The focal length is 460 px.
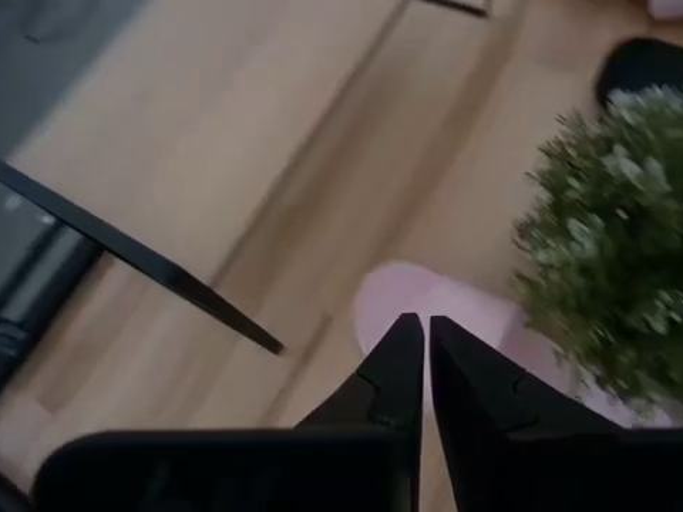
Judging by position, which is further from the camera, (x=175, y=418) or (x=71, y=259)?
(x=71, y=259)

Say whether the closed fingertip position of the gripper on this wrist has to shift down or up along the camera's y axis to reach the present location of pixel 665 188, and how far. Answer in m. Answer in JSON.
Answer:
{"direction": "up", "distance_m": 0.049}

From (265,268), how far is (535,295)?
0.263m

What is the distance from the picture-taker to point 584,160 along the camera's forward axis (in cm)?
22.1

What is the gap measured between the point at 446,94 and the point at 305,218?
0.192 meters

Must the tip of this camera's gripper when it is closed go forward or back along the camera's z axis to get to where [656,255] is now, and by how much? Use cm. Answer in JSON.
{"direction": "forward", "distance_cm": 8.8}

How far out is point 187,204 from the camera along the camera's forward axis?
30.5 cm

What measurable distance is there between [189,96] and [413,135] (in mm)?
214

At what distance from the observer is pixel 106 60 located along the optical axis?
37.3 centimetres

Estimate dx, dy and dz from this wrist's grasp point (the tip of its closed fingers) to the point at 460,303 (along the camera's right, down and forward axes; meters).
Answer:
(0.069, 0.016, 0.231)

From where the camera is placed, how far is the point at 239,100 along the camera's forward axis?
1.072 feet

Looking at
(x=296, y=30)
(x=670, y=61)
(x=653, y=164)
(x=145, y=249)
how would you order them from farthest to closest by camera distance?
(x=670, y=61) > (x=296, y=30) > (x=145, y=249) > (x=653, y=164)

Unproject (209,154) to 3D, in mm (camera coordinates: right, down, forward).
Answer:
(-87, -67, 315)

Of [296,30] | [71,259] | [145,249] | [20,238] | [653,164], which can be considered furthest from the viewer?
[20,238]

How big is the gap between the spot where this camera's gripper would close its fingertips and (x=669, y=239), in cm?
14.4

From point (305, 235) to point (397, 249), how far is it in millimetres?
90

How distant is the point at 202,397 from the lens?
41.0cm

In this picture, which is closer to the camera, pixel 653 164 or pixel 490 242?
pixel 653 164

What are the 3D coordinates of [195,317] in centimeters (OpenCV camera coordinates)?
(-13.4, 5.8, 43.9)

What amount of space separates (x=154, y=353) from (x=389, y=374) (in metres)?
0.410

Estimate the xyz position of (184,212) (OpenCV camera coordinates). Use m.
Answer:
(-0.099, -0.027, 0.303)

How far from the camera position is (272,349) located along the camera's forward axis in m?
0.400

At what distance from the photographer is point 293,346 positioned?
40.8 cm

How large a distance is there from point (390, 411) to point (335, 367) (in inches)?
13.38

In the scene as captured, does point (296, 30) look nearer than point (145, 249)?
No

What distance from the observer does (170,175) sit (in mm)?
316

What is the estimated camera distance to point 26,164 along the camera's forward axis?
0.351 metres
